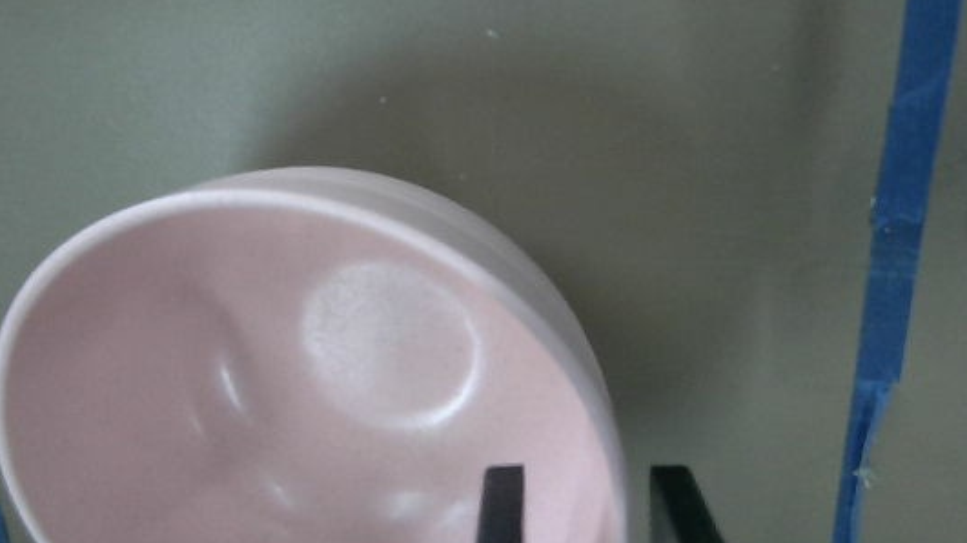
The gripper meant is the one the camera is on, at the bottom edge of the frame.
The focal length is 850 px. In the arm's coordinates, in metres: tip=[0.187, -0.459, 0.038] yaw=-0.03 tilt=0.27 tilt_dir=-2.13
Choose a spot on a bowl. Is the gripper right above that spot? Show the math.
Bowl: pixel (266, 414)
Where the gripper would land: (587, 520)
Offset right in the picture ≈ -0.079 m
Offset up in the picture ≈ -0.002 m
Picture right, in the arm's axes = (cos(yaw), sin(yaw)) = (cos(-0.03), sin(-0.03)) = (1.000, -0.030)
Picture up, in the arm's axes = (-sin(yaw), cos(yaw)) = (0.030, 1.000)
Move = offset right × picture right + offset up × picture up = -0.079 × (1.000, -0.030) + (-0.002) × (0.030, 1.000) = (-0.079, 0.000) m
New position = tip + move = (0.187, -0.459) + (-0.079, 0.000) = (0.108, -0.459) m
Distance to move = √((-0.079)² + 0.000²) = 0.079 m
Lined up (within 0.02 m)? 0.079 ≥ 0.02, so no
